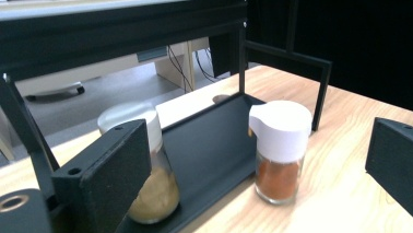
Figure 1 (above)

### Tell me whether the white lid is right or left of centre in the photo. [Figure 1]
right

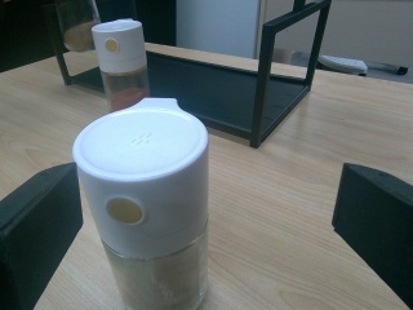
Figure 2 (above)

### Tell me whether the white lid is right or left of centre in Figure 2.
left

